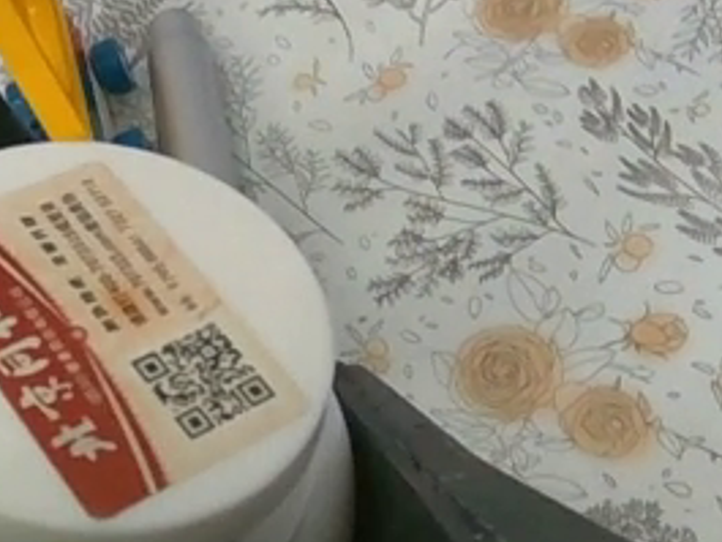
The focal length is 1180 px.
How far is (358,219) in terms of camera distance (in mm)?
520

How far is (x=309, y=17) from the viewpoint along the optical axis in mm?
585

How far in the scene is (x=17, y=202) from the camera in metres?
0.103

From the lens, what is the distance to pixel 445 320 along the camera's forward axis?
48.6 centimetres

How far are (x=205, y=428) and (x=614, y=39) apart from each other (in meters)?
0.472

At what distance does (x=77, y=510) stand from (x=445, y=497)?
0.105 ft

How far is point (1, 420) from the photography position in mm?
89

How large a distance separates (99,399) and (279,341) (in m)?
0.016

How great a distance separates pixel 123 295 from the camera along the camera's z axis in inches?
3.91

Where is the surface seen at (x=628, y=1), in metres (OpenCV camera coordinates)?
(0.113, -0.118, 0.546)

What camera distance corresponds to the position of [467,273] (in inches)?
19.48

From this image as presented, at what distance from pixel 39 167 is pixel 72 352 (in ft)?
0.068

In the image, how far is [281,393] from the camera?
97 mm

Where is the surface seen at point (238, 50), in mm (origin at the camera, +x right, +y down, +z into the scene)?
(-62, -110, 585)

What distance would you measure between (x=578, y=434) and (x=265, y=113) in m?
0.212

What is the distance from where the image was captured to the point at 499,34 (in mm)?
553

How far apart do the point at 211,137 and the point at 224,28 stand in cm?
9.3

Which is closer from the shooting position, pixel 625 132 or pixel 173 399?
pixel 173 399

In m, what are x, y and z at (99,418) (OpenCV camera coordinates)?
(-0.021, 0.012, 0.092)
